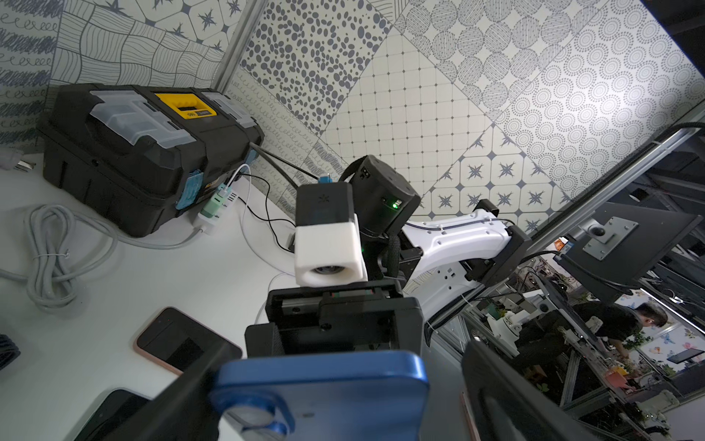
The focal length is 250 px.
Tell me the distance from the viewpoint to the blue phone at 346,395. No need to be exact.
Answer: approximately 3 inches
